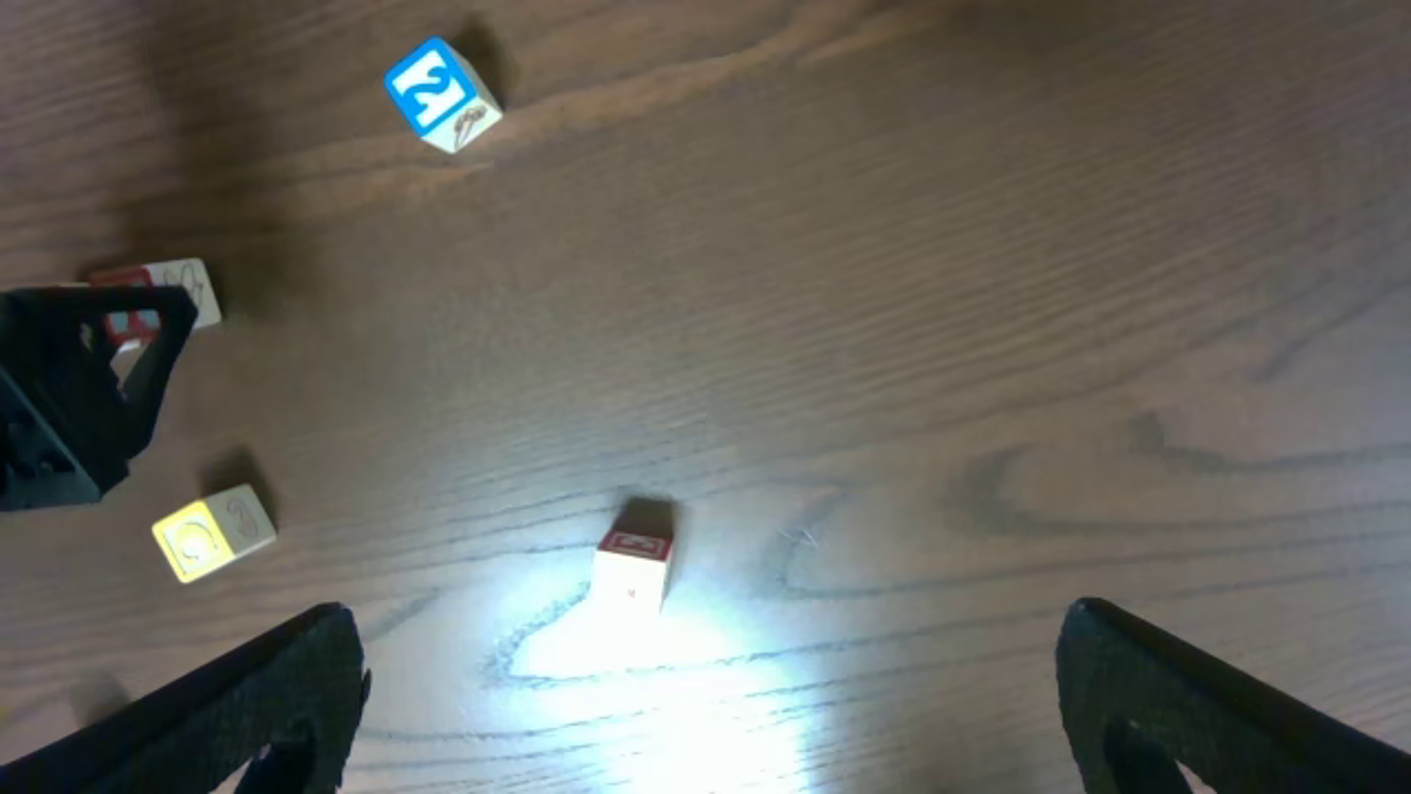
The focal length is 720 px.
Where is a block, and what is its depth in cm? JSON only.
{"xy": [433, 84], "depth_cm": 28.1}
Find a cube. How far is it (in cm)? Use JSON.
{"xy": [633, 554], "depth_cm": 30.0}
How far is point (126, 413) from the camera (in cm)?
25.5
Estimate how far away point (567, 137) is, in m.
0.309
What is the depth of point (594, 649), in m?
0.335
